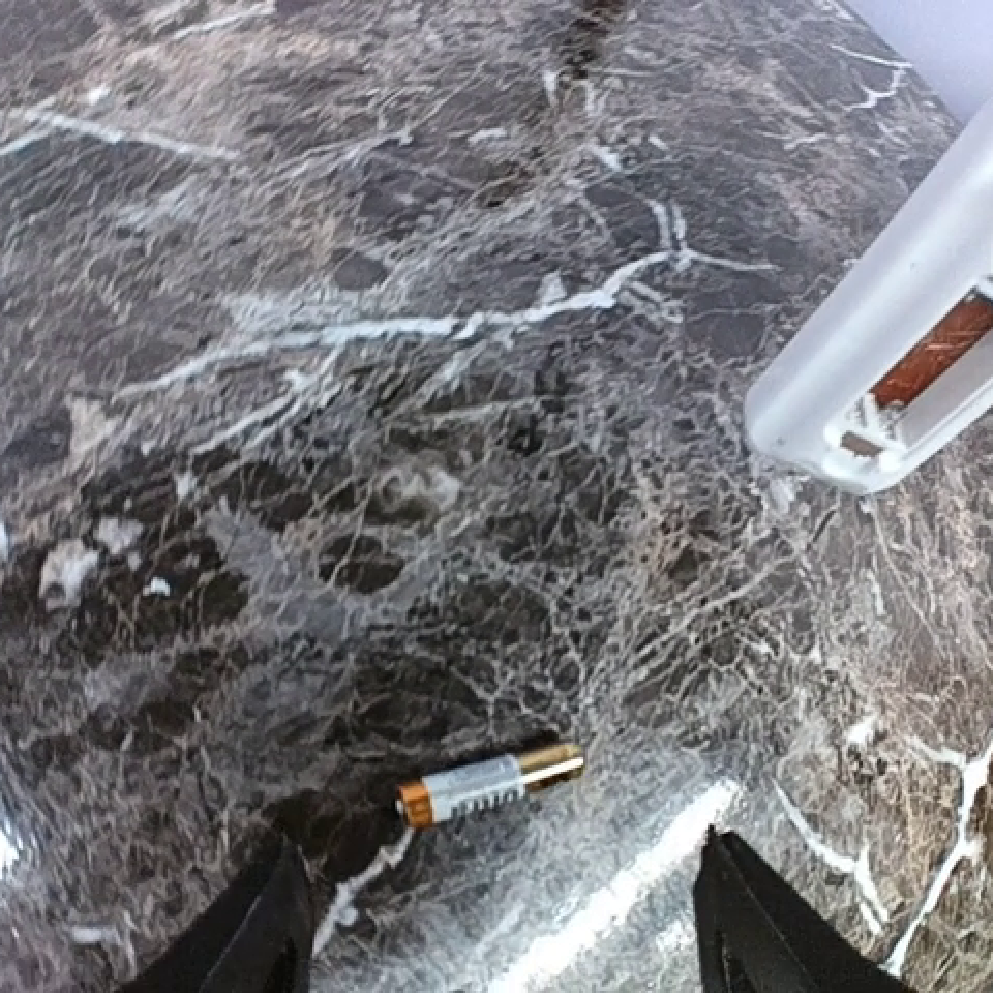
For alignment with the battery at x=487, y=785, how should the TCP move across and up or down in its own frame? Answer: Move 0.3 cm to the left and 3.1 cm down.
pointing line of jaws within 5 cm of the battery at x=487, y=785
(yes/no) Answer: yes
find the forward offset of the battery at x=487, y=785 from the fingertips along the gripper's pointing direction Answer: It's 4.8 cm.
